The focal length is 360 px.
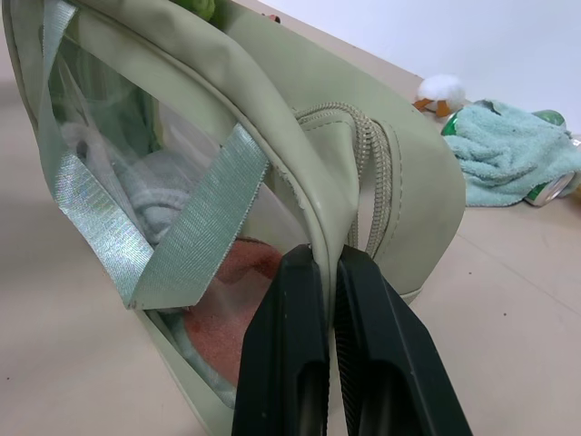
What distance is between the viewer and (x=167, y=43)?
0.119 metres

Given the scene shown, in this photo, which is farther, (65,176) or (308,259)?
(65,176)

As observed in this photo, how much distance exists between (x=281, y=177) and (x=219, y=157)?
2.3 cm

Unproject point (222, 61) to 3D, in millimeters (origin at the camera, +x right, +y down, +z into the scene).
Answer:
(-19, -46, 106)

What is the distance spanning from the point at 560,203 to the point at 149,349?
18.14 inches

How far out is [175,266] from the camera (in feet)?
0.398

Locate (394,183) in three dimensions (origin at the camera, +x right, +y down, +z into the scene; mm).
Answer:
(32, -10, 106)

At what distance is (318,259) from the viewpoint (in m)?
0.081

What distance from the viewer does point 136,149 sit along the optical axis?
0.217 m

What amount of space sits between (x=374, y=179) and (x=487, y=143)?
1.104ft

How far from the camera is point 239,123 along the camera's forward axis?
0.329 feet

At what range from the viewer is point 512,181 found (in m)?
0.381

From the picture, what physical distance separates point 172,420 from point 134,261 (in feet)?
0.267

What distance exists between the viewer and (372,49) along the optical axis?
725 mm

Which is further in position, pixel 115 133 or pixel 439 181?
pixel 115 133

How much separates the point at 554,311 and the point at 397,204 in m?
0.265

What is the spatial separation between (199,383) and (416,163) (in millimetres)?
154

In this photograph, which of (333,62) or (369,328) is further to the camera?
(333,62)

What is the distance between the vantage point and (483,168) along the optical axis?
369 millimetres

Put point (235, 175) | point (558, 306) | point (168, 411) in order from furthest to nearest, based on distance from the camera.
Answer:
1. point (558, 306)
2. point (168, 411)
3. point (235, 175)

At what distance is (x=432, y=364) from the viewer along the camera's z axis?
0.201 ft

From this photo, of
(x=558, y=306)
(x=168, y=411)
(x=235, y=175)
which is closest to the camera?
(x=235, y=175)

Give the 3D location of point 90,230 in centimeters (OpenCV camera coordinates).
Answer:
(-9.8, 0.6, 17.8)
